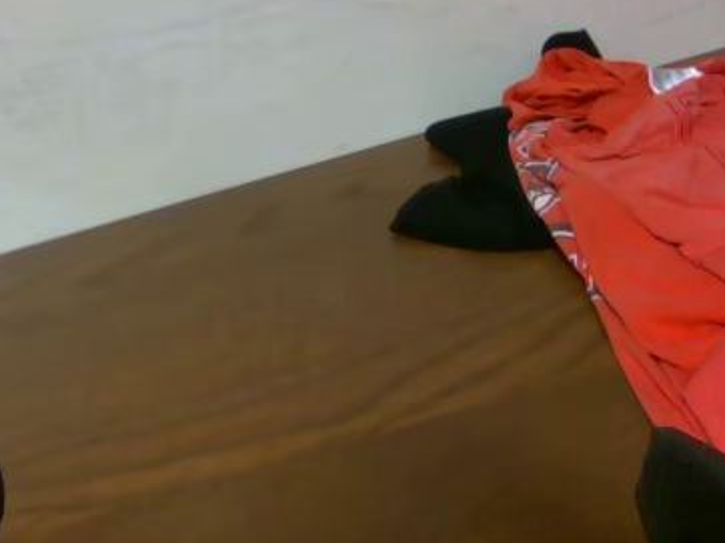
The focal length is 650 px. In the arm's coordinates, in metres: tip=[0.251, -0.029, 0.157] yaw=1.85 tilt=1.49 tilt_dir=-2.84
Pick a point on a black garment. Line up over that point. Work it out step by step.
Black garment: pixel (469, 191)
Where the gripper would land: below the picture
Gap right in the picture ≈ 0.074 m
Gap up in the picture ≈ 0.372 m
Picture right, in the arm's axes = (cos(yaw), sin(yaw)) = (cos(1.85), sin(1.85)) = (-0.276, 0.961)
Picture up, in the arm's axes = (-sin(yaw), cos(yaw)) = (-0.961, -0.276)
Move = gap right × picture right + gap up × picture up = 0.074 × (-0.276, 0.961) + 0.372 × (-0.961, -0.276) = (-0.378, -0.032) m
Goal = tip + move = (0.251, -0.029) + (-0.378, -0.032) = (-0.127, -0.061) m
Distance to move = √((-0.378)² + (-0.032)²) = 0.379 m
Lined up to begin with (within 0.02 m)? 0.379 ≥ 0.02, so no
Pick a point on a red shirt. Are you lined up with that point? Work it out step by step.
Red shirt: pixel (721, 291)
Where the gripper would land: below the picture
Gap right in the picture ≈ 0.167 m
Gap up in the picture ≈ 0.205 m
Picture right, in the arm's axes = (cos(yaw), sin(yaw)) = (cos(1.85), sin(1.85)) = (-0.276, 0.961)
Picture up, in the arm's axes = (-sin(yaw), cos(yaw)) = (-0.961, -0.276)
Move = gap right × picture right + gap up × picture up = 0.167 × (-0.276, 0.961) + 0.205 × (-0.961, -0.276) = (-0.243, 0.104) m
Goal = tip + move = (0.251, -0.029) + (-0.243, 0.104) = (0.008, 0.075) m
Distance to move = √((-0.243)² + 0.104²) = 0.264 m
Lined up (within 0.02 m)? 0.264 ≥ 0.02, so no
